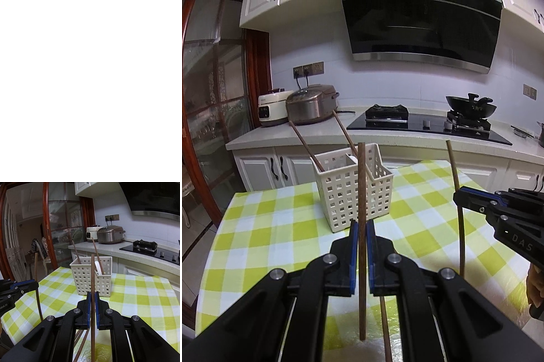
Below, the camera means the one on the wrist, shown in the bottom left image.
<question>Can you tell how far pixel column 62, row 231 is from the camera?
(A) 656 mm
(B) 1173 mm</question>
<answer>B</answer>
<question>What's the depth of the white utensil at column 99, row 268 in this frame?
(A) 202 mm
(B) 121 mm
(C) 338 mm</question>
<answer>C</answer>
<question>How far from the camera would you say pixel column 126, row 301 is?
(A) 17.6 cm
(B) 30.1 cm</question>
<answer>B</answer>
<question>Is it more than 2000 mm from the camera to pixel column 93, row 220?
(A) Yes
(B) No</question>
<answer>B</answer>
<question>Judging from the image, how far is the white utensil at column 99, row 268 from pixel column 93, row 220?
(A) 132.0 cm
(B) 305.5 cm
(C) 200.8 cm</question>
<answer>A</answer>
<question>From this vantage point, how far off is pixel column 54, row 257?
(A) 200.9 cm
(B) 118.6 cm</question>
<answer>B</answer>
